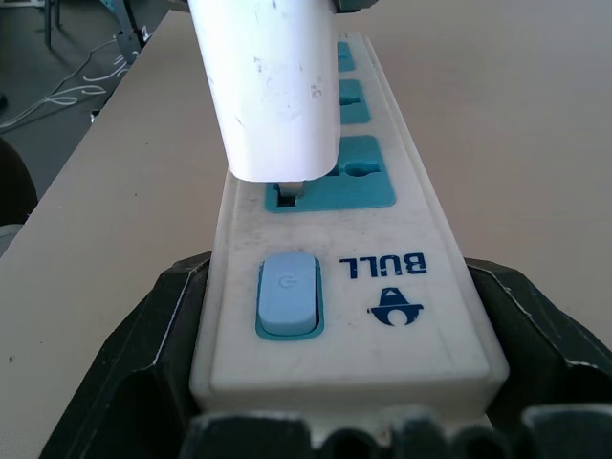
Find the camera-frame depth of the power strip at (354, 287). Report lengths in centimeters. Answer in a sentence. The power strip at (354, 287) appears at a camera distance of 8 centimeters.
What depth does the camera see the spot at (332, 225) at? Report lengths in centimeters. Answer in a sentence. The distance from the camera to the spot at (332, 225) comes out to 9 centimeters.
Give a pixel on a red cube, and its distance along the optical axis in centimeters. I can't tell, because I don't see any red cube.
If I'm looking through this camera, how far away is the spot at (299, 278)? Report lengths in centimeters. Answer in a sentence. The spot at (299, 278) sits 8 centimeters from the camera.
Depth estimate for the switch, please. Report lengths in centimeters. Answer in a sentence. The depth of the switch is 7 centimeters.
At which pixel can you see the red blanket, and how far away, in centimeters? This image doesn't seem to have a red blanket in it.
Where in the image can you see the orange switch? I can't tell, because I don't see any orange switch.
